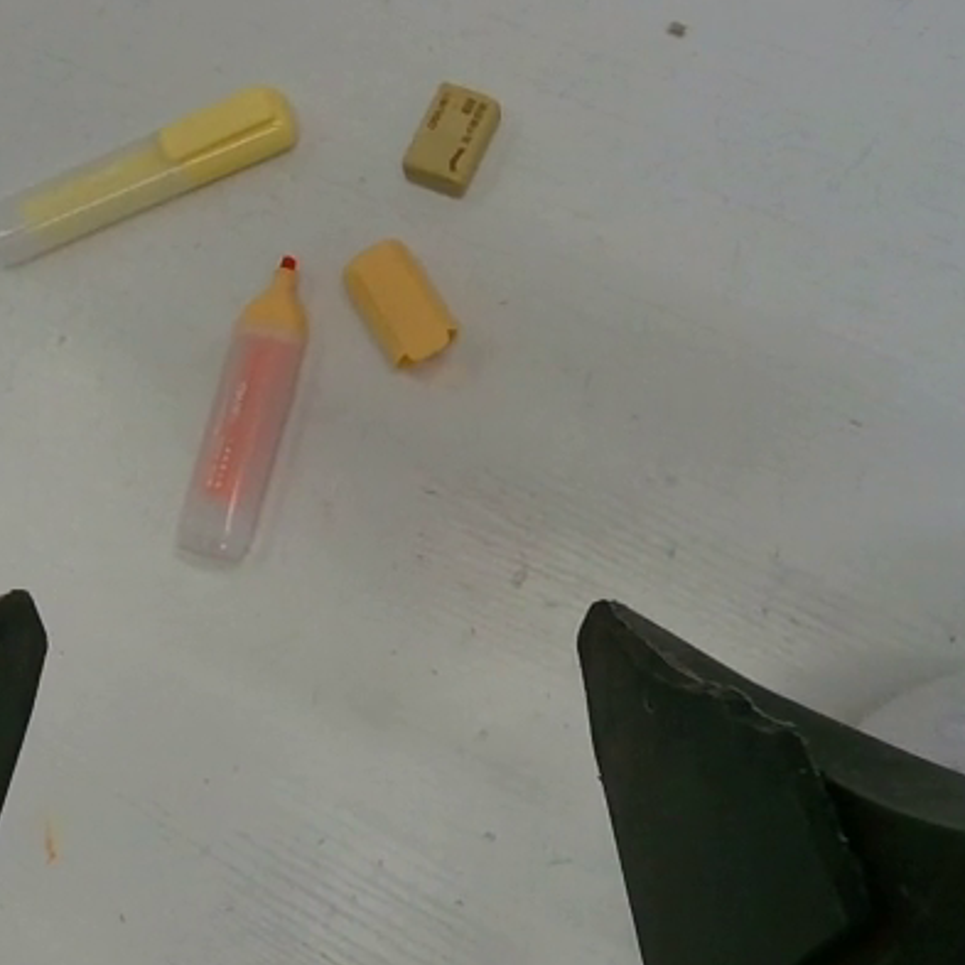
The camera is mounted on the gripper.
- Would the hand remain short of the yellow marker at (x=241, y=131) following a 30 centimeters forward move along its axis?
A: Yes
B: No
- B
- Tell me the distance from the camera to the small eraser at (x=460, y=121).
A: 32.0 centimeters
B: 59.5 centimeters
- A
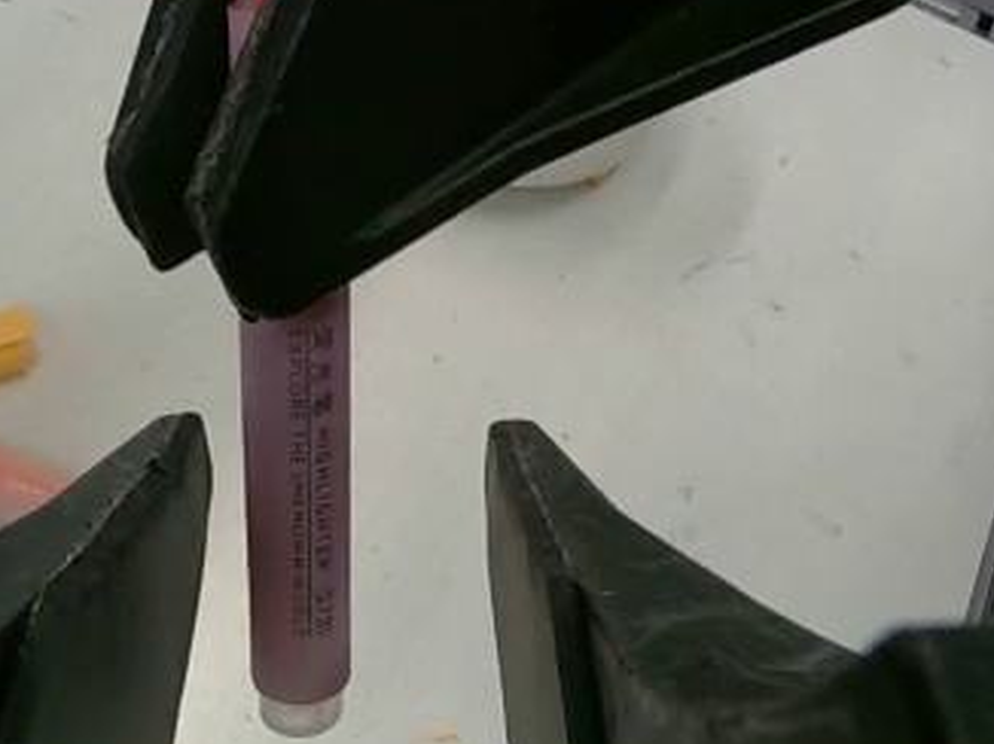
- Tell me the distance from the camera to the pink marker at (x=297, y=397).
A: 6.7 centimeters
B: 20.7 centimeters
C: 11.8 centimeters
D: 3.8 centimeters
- C
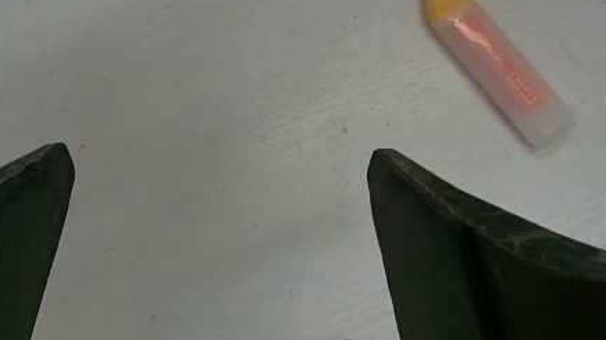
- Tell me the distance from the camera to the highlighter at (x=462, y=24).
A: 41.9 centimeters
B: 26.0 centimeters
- B
